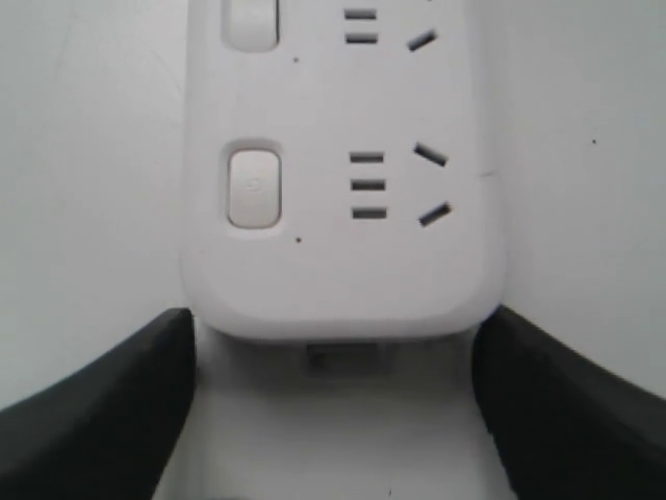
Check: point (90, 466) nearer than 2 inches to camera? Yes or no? No
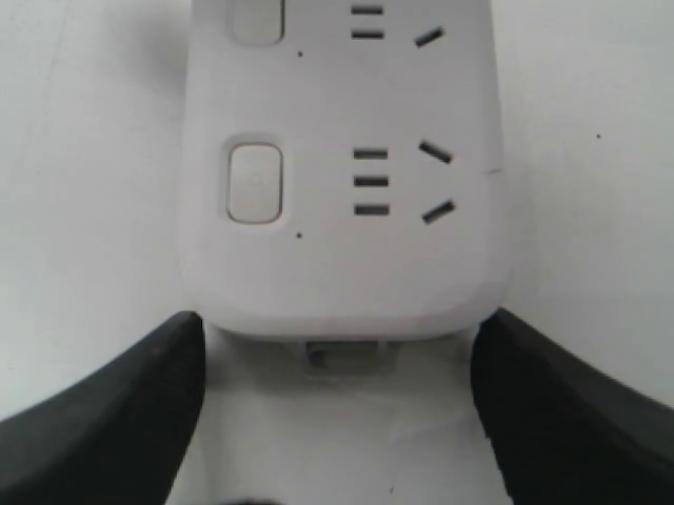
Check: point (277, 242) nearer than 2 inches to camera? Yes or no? No
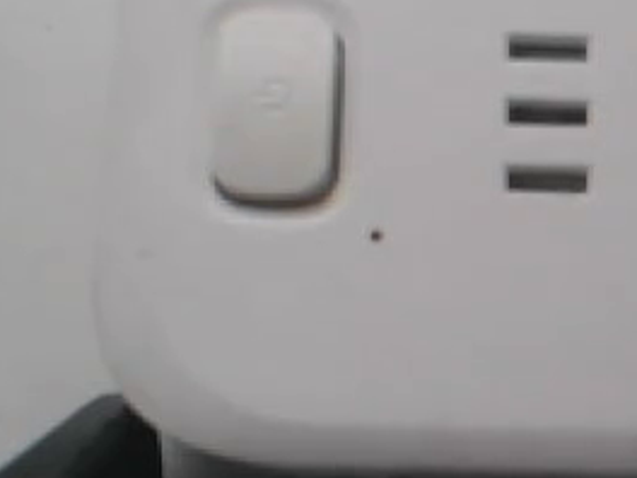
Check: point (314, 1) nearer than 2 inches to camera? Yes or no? No
